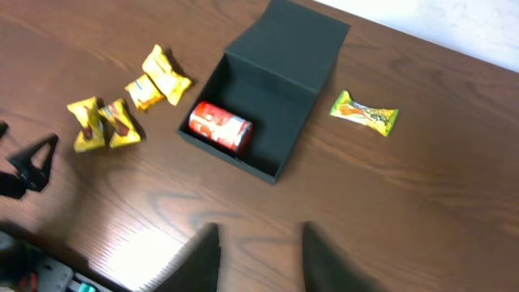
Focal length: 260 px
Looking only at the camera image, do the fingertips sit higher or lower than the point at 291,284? higher
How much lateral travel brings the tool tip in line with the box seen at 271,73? right 24 millimeters
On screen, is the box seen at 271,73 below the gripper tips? no
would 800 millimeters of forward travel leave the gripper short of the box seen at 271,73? no
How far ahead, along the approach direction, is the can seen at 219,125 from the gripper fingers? 377 millimeters
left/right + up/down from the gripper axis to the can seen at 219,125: left 71 millimeters and down 95 millimeters
